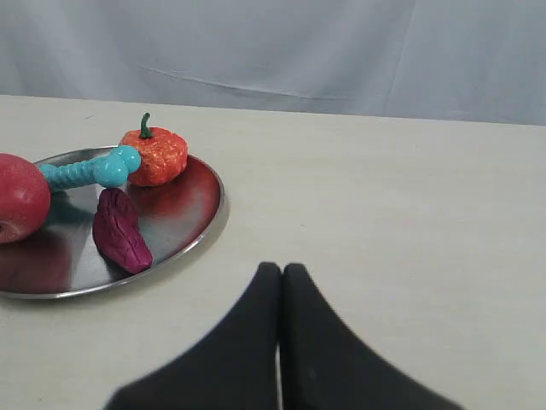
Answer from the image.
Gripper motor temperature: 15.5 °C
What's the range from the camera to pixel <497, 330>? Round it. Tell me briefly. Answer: I'd say 13 inches.
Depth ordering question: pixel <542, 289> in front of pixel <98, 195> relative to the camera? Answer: Yep
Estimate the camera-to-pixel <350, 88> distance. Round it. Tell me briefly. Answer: The depth is 42 inches.
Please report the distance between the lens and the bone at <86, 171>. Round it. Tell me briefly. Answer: The bone at <86, 171> sits about 17 inches away.
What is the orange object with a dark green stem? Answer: A small toy pumpkin
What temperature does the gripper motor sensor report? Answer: 15.5 °C
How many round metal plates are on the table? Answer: There is one round metal plate.
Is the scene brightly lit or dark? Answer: The scene is brightly and evenly lit.
